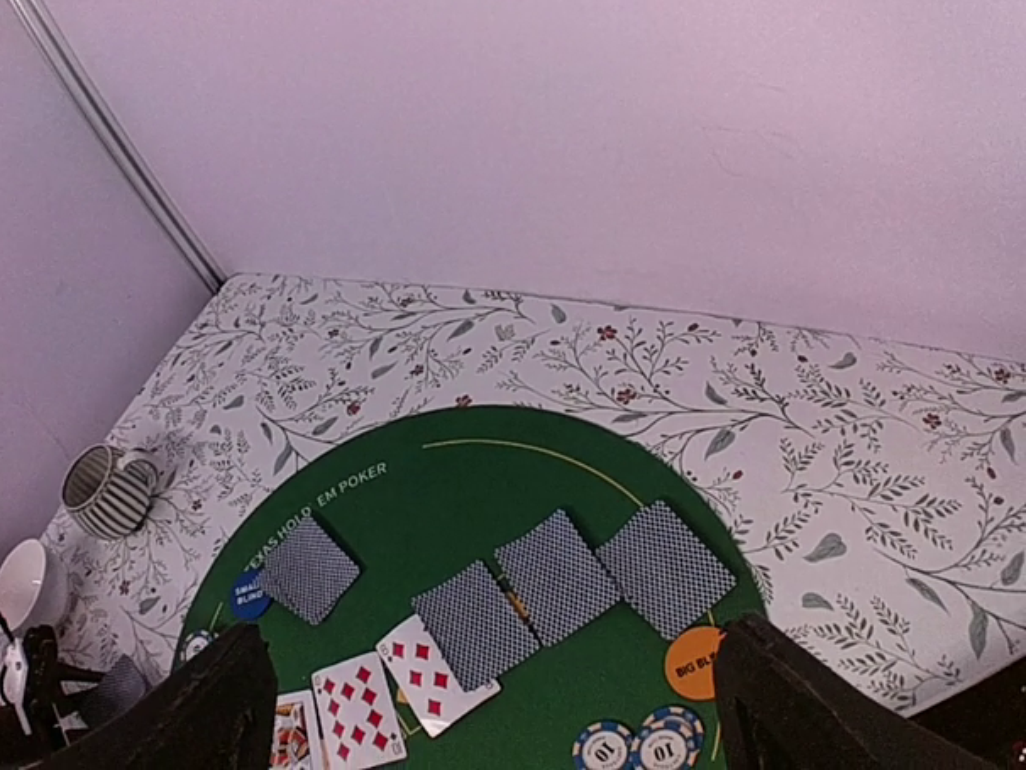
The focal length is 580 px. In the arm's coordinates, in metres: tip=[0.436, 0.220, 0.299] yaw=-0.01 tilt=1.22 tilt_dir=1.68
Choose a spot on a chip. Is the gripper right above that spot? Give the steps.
Chip: at (603, 745)
Going straight down, the gripper lands at: (632, 749)
Offset right in the picture ≈ -0.019 m
Offset up in the picture ≈ 0.006 m
Picture right, in the arm's axes = (cos(yaw), sin(yaw)) = (cos(-0.01), sin(-0.01)) = (1.000, -0.010)
Picture up, in the arm's axes = (-sin(yaw), cos(yaw)) = (0.010, 1.000)
Move = offset right × picture right + offset up × picture up = -0.019 × (1.000, -0.010) + 0.006 × (0.010, 1.000) = (-0.019, 0.006) m
New position = tip + move = (0.436, 0.220) + (-0.019, 0.006) = (0.417, 0.226) m
Length of the move = √((-0.019)² + 0.006²) = 0.01992 m
Lined up (within 0.02 m)? 0.01992 < 0.02, so yes
